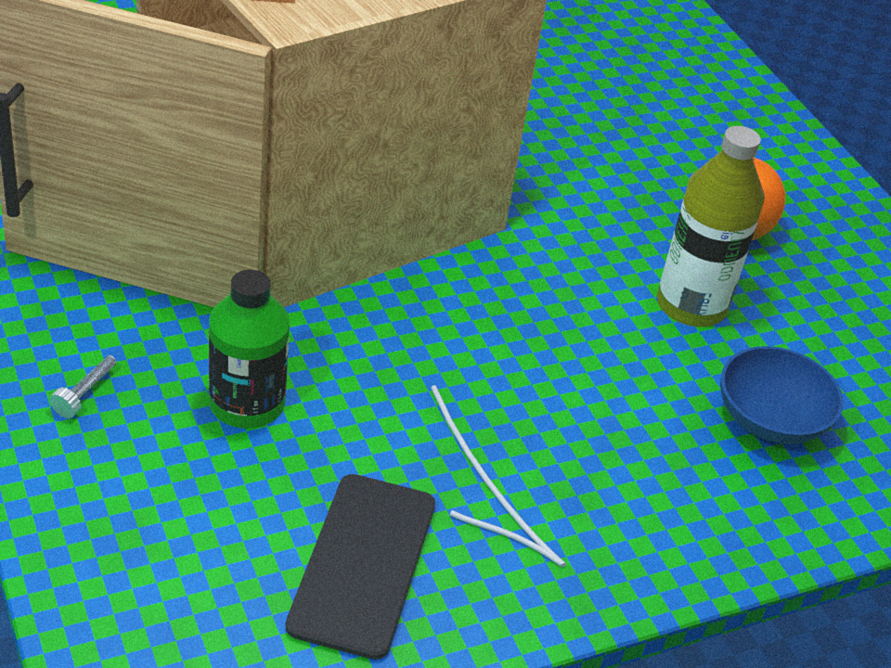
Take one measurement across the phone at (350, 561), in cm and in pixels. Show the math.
Actual size: about 7.6 cm
Opposite edges: (313, 550), (410, 581)
Size in pixels = sqrt((410 - 313)^2 + (581 - 550)^2) = 102 px
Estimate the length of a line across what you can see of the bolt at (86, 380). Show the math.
Actual size: about 6.6 cm
Opposite edges: (56, 411), (111, 356)
Size in pixels = sqrt((111 - 56)^2 + (411 - 356)^2) = 78 px
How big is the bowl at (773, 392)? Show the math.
Actual size: about 10.3 cm
Opposite edges: (721, 375), (839, 415)
Size in pixels = sqrt((839 - 721)^2 + (415 - 375)^2) = 125 px
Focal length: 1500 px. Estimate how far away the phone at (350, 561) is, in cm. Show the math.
Distance = focal length * actual size / size in pixels = 1500 * 7.6 / 102 = 111.8 cm
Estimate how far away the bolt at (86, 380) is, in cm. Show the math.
Distance = focal length * actual size / size in pixels = 1500 * 6.6 / 78 = 126.9 cm
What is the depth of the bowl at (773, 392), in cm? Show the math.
Distance = focal length * actual size / size in pixels = 1500 * 10.3 / 125 = 123.6 cm
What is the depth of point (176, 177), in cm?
121.6
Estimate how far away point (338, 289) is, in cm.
134.1
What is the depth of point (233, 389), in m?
1.18
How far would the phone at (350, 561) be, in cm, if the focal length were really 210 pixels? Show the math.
Distance = focal length * actual size / size in pixels = 210 * 7.6 / 102 = 15.6 cm
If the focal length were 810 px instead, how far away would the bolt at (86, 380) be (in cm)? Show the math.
Distance = focal length * actual size / size in pixels = 810 * 6.6 / 78 = 68.5 cm
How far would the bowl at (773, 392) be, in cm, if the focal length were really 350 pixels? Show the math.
Distance = focal length * actual size / size in pixels = 350 * 10.3 / 125 = 28.8 cm
